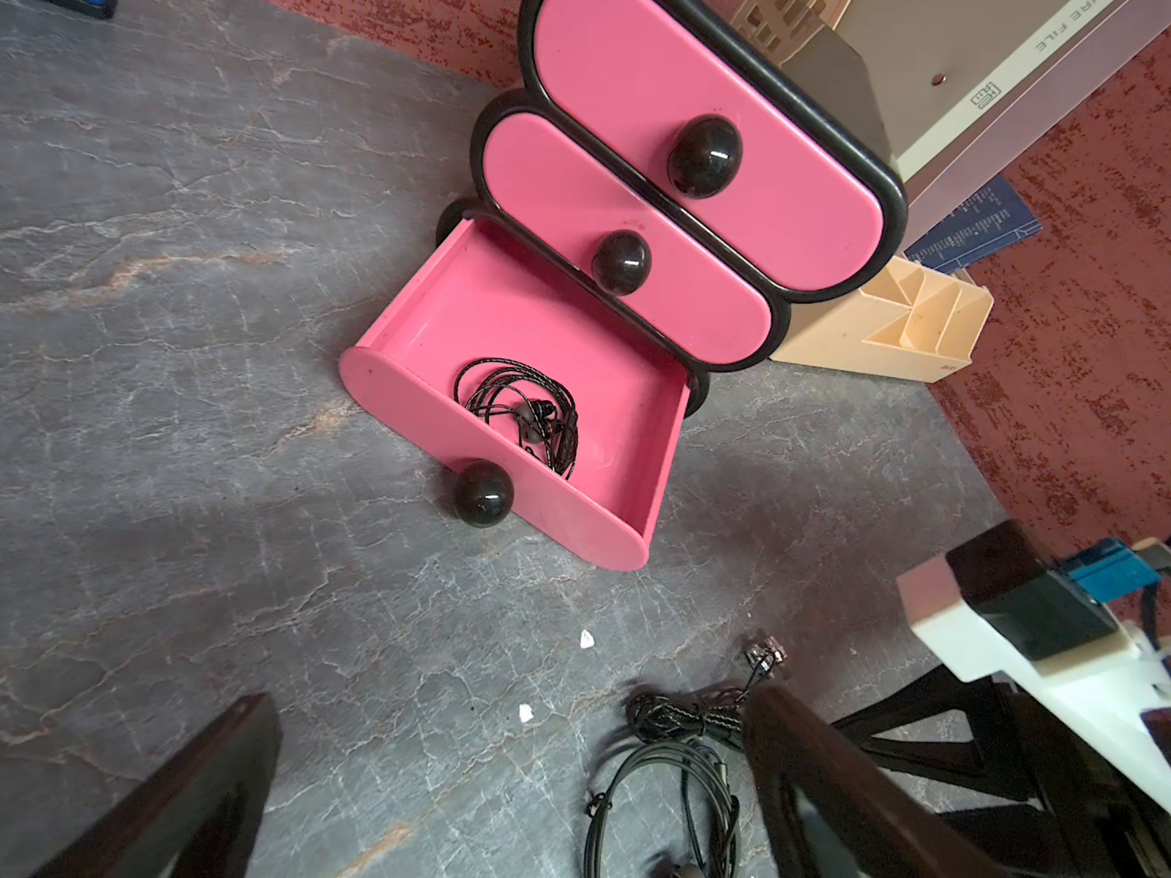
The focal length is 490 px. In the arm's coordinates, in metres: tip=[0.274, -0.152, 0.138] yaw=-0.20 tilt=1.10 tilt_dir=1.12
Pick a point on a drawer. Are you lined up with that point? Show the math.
Drawer: pixel (559, 193)
Going straight down, the gripper lands at: (368, 745)
Error right in the image ~ 0.043 m
Error up in the image ~ 0.231 m
Image right, in the arm's axes = (cos(yaw), sin(yaw)) = (cos(-0.20), sin(-0.20)) = (0.980, -0.199)
Image up, in the arm's axes = (-sin(yaw), cos(yaw)) = (0.199, 0.980)
Move = error right * image right + error up * image up = 0.043 * (0.980, -0.199) + 0.231 * (0.199, 0.980) = (0.088, 0.218) m
New position = tip + move = (0.274, -0.152) + (0.088, 0.218) = (0.362, 0.066) m
Length of the move = sqrt(0.088**2 + 0.218**2) = 0.235 m
Lined up (within 0.02 m)? 0.235 >= 0.02, so no
